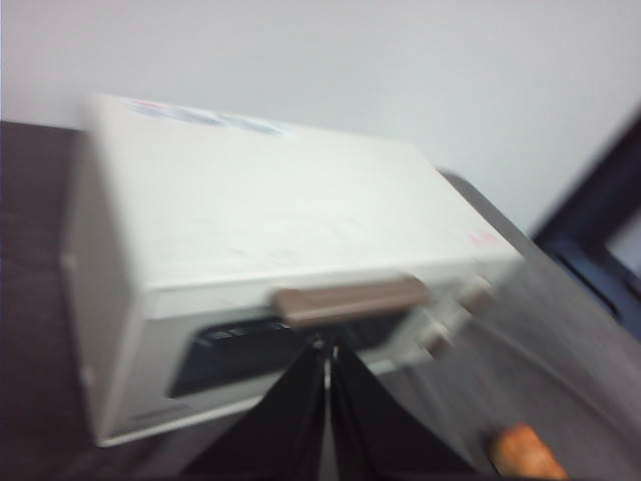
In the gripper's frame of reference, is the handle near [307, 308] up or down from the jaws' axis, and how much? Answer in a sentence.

Go 2.8 inches down.

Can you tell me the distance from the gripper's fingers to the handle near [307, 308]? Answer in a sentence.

The handle is 6.6 inches away.

